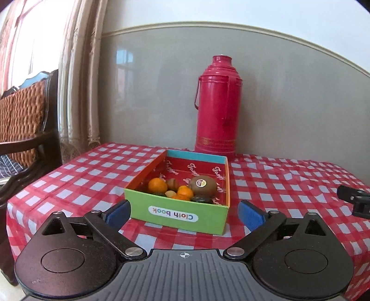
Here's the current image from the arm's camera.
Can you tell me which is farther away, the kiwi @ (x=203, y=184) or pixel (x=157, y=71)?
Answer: pixel (x=157, y=71)
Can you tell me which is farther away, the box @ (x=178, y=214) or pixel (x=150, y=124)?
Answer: pixel (x=150, y=124)
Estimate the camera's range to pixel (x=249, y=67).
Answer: 58.6 centimeters
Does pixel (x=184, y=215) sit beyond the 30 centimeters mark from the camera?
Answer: no
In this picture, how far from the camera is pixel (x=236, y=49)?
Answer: 57.1 centimeters
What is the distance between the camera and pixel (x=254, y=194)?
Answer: 37.9 centimeters
